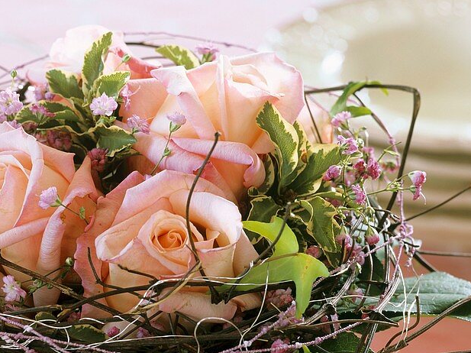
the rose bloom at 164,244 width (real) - 5.9cm.
